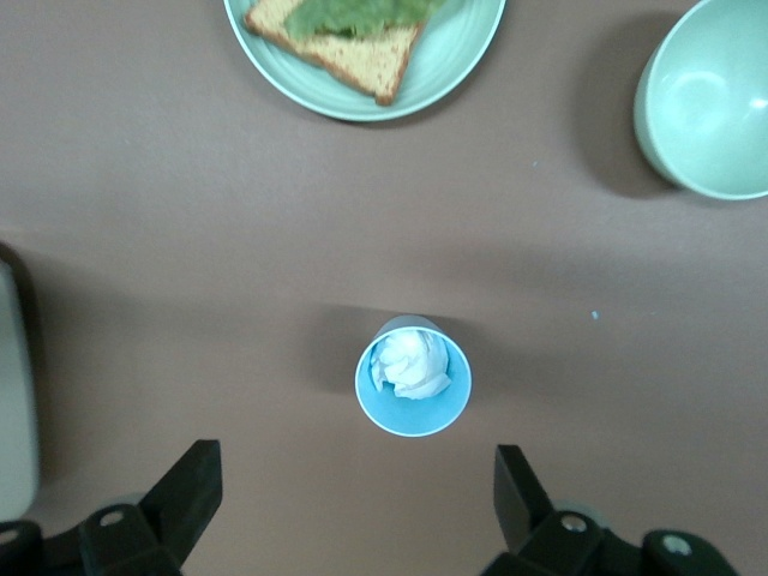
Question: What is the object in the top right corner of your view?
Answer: A pale green bowl

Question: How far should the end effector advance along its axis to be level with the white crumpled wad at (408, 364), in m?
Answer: The forward offset of the white crumpled wad at (408, 364) from the gripper's fingertips along the gripper's pointing direction is 0.184 m.

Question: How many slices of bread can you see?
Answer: One

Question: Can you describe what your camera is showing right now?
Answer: I see a blue cup with a white crumpled wad inside on a grayish-brown surface, with a plate holding bread and something leafy and green, a pale green bowl, part of a pale object at the left edge, and my black gripper fingers at the bottom.

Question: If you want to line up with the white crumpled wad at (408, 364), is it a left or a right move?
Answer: To line up with the white crumpled wad at (408, 364), the gripper must shift right.

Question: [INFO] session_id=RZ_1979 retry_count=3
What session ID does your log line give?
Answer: RZ_1979

